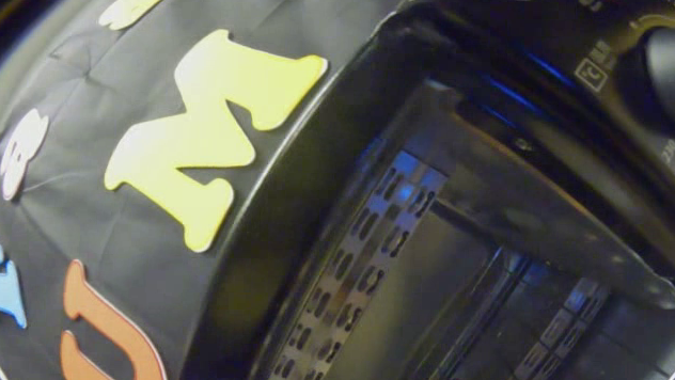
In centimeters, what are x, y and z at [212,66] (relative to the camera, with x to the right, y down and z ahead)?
(-22.7, -24.8, 53.0)

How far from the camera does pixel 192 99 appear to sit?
52.4 cm

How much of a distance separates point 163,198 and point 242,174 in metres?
0.14

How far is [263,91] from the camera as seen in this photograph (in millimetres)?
503

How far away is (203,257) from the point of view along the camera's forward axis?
0.47m

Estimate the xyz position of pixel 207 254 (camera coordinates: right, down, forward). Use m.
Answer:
(-0.193, 0.092, 0.472)

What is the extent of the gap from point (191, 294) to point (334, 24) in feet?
1.65

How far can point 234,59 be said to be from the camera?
524 mm

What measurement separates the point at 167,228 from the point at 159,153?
0.14 m

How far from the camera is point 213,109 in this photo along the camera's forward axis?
0.51 m

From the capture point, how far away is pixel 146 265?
47.9 cm

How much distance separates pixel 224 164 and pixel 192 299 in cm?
22.1

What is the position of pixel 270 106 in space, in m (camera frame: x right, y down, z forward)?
(-0.104, -0.144, 0.497)

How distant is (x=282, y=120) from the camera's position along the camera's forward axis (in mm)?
490

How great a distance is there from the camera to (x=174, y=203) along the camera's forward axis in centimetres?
49.6

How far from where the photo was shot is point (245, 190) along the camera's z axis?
0.48m
